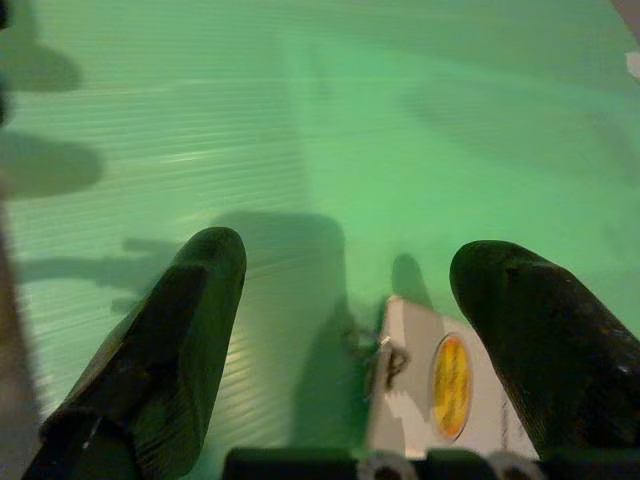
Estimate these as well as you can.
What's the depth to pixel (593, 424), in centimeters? 6.1 cm from the camera.
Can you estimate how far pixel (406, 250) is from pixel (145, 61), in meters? I get 0.121 m.
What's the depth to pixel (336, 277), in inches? Looks like 5.7 in.
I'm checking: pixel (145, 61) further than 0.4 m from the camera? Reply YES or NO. NO.
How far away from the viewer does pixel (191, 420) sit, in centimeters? I'd estimate 6.8 cm.
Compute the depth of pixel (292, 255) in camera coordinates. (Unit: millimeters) Roughly 143 mm from the viewpoint.
